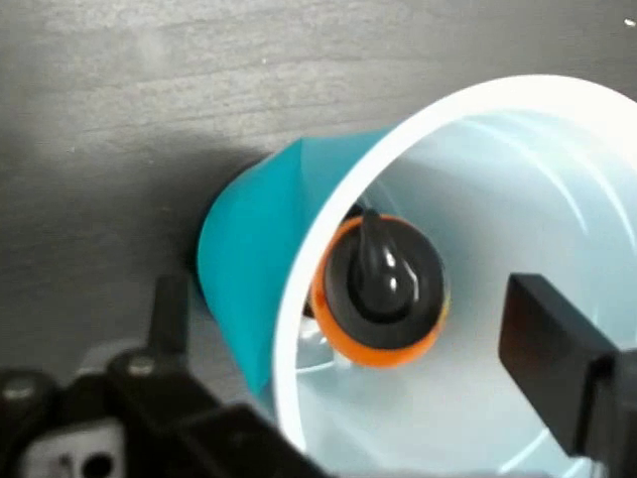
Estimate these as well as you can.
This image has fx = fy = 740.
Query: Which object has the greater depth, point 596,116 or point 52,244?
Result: Point 52,244
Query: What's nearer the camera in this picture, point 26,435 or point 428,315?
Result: Point 26,435
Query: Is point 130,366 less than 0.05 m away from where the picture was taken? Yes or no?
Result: No
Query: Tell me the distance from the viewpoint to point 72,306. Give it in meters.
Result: 0.217 m
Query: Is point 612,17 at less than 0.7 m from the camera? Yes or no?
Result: Yes
